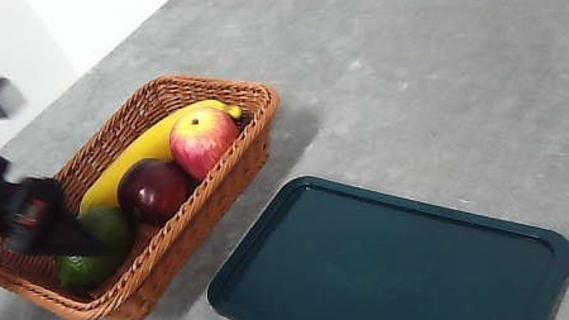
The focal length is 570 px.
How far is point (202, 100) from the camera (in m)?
0.623
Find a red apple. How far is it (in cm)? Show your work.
Pixel: (208, 130)
Edge pixels: (178, 164), (222, 110)
Size in pixels = sqrt((222 - 178)^2 + (164 - 110)^2) = 70 px
Real size ≈ 6.7 cm
Depth = focal length * real size / size in pixels = 570 * 6.7 / 70 = 54.6 cm
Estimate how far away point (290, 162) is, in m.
0.593
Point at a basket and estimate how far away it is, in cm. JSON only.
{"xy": [125, 297], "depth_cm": 45.2}
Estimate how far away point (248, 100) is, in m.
0.583
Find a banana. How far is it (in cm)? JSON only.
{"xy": [153, 143], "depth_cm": 58.5}
